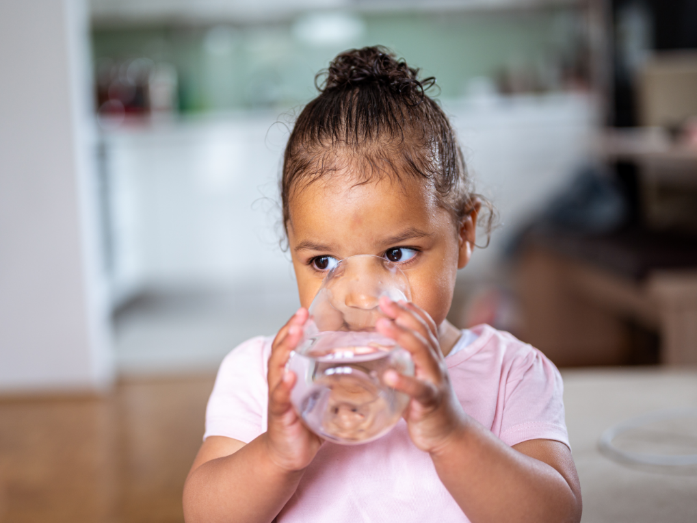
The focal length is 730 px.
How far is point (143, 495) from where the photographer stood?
1658 mm

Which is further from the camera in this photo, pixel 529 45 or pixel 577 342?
pixel 529 45

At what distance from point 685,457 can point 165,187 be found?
3.33 m

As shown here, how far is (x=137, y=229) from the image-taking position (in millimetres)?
3874

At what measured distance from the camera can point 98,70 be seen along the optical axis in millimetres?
4148

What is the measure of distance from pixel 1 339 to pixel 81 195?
55 cm

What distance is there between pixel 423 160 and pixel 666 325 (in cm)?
138

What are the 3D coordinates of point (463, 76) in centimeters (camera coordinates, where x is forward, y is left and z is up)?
(448, -70, 114)

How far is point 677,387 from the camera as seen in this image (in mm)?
1117

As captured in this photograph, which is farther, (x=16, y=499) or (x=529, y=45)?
(x=529, y=45)

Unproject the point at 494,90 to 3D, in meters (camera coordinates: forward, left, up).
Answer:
(4.33, -0.87, 1.01)

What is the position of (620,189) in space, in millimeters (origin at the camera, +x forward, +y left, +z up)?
(3096, -1144, 304)

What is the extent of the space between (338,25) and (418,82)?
12.7 ft

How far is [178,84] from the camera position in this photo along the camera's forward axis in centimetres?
435

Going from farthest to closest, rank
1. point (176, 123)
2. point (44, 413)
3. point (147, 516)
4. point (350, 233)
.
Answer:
point (176, 123) > point (44, 413) > point (147, 516) > point (350, 233)

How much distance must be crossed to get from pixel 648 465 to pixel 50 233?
6.57 feet

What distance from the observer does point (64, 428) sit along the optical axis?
83.5 inches

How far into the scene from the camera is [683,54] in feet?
11.9

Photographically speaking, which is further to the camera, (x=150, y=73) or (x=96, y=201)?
(x=150, y=73)

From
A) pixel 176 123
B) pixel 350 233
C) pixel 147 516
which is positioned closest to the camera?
pixel 350 233

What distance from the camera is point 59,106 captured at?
2.27 m

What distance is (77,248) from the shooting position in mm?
2336

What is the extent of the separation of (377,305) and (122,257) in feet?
11.0
